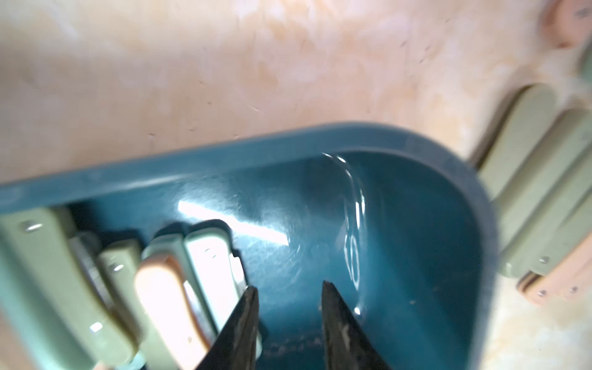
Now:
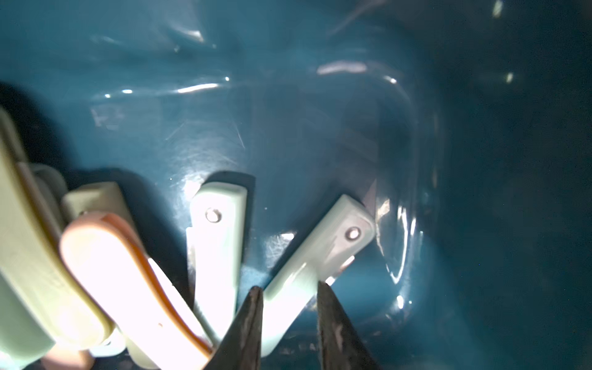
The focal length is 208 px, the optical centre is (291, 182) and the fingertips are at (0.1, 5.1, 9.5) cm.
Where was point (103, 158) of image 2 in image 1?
[127, 221]
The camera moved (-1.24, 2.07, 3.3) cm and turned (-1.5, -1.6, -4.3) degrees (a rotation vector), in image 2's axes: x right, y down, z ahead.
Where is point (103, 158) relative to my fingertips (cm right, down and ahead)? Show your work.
Same point in image 1: (127, 221)
Lens distortion: small, but non-square pixels can throw off triangulation
Depth by eye ≈ 8.5 cm
Right of the camera = (x − centre x) × depth ÷ focal length = (103 − 291) × 8.5 ÷ 208 = -7.7 cm
Down from the camera = (y − centre y) × depth ÷ focal length = (158 − 182) × 8.5 ÷ 208 = -1.0 cm
Offset = (right, down, depth) − fingertips = (-7.7, -1.0, 8.5) − (0.1, 5.1, 9.5) = (-7.8, -6.1, -1.0) cm
If I closed now, would that point be between the fingertips? no
